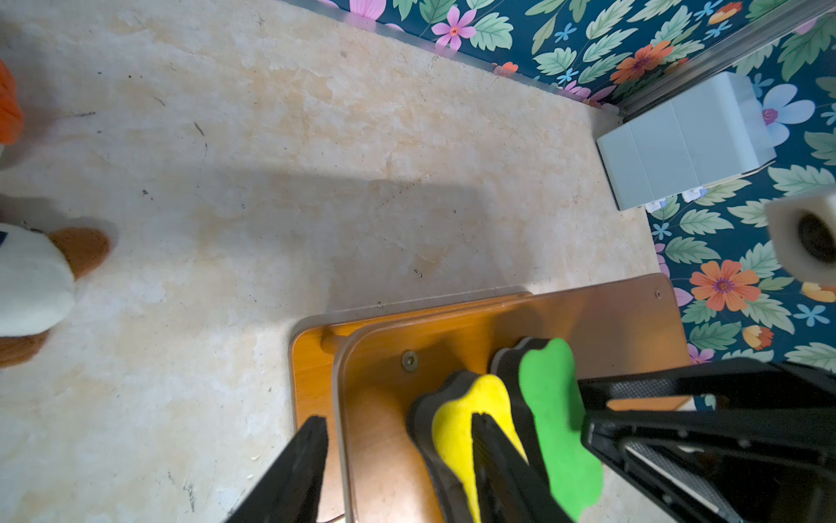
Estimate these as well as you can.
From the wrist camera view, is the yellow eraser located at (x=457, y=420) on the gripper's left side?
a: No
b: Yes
a
